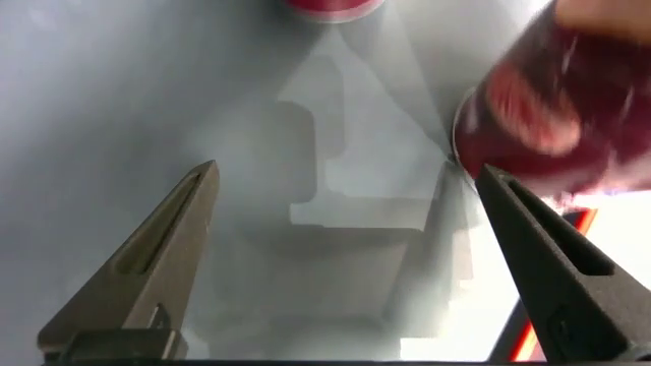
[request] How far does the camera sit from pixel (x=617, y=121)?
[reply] 3.0 inches
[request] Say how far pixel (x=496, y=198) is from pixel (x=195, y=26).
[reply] 6.4 inches
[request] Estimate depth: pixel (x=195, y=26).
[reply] 6.6 inches
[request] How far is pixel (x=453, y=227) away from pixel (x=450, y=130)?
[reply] 1.7 inches
